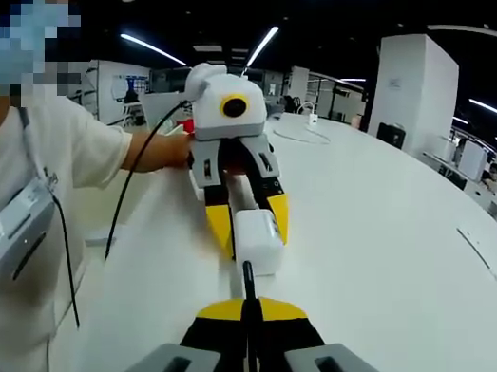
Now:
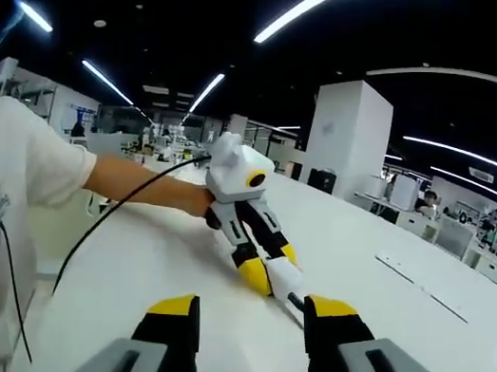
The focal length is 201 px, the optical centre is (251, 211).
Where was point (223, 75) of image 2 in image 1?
[277, 28]
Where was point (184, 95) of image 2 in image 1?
[239, 50]
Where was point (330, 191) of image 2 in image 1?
[399, 146]
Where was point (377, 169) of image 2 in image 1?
[445, 131]
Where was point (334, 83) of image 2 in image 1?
[395, 35]
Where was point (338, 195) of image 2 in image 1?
[408, 151]
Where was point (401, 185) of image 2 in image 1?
[469, 152]
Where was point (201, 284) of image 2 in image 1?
[294, 253]
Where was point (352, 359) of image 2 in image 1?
on the gripper
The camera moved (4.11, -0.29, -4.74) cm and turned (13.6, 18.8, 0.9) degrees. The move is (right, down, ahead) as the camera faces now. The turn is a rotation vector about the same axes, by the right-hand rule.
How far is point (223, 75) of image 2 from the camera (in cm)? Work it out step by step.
Same point in image 1: (277, 28)
Lens distortion: too large to triangulate
Depth by eye ≈ 365.8 cm
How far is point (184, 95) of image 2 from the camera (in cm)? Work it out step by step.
Same point in image 1: (239, 50)
Lens distortion: too large to triangulate
Depth by eye ≈ 507.4 cm
